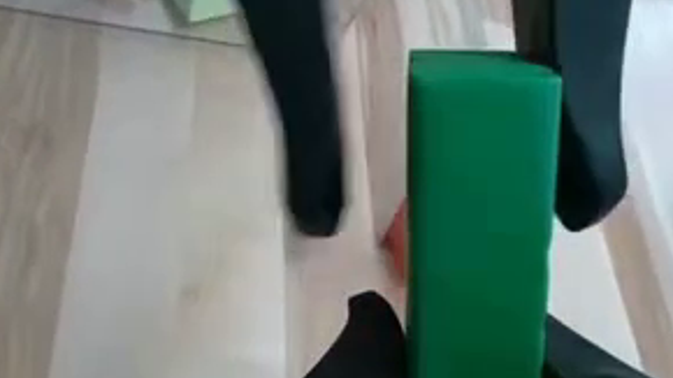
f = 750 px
From the viewpoint of this photo, point (465, 89) is 0.073 m away.
Along the depth axis, point (456, 5) lies beyond point (288, 374) by 0.183 m.
The distance from point (465, 89) to point (275, 332) is 0.250 m.
Looking through the camera, point (275, 332) is about 0.311 m away.
Compared with point (541, 63), point (210, 362) is farther from the lens by 0.214 m.
The distance from the camera to point (251, 142) is 0.367 m.
